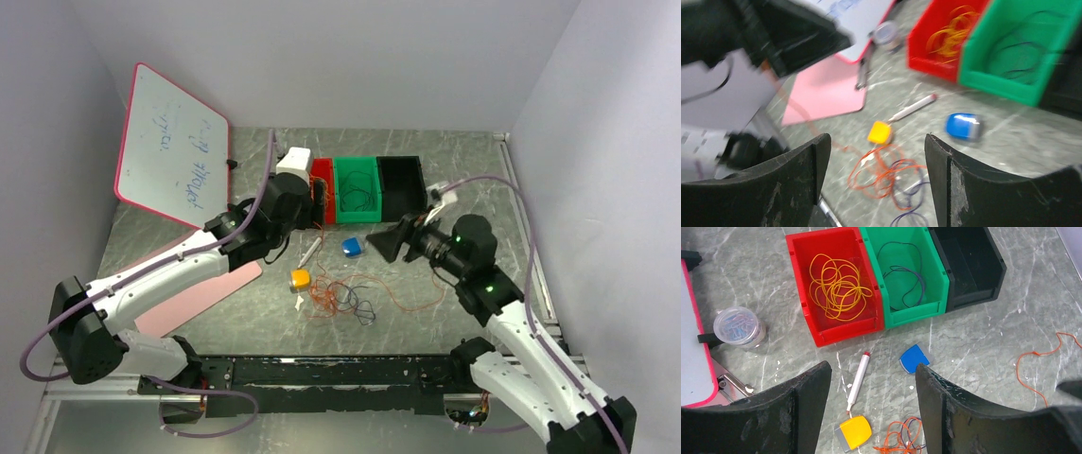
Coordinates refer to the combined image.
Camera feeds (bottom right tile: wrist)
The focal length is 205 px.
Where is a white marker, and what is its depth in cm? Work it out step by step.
Position in the image: (857, 379)
Edges: (848, 411), (867, 351)
Apparent size = √((867 - 848)² + (411 - 351)²) = 63 px
Real size ≈ 10.7 cm
Distance from the camera = focal length × real size / apparent size = 205 × 10.7 / 63 = 34.8 cm
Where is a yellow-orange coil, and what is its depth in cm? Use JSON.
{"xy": [836, 286], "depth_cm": 38.8}
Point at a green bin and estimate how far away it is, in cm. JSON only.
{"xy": [939, 279], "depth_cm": 35.6}
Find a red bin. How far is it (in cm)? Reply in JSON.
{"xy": [799, 255], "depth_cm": 34.5}
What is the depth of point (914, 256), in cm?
41.6
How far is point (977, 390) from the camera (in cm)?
39.1
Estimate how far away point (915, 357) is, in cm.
36.7
